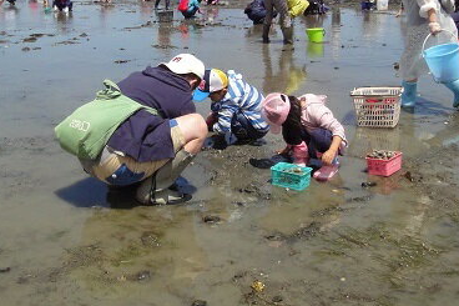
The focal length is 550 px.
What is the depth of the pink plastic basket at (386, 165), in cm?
511.7
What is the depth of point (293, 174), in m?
4.914
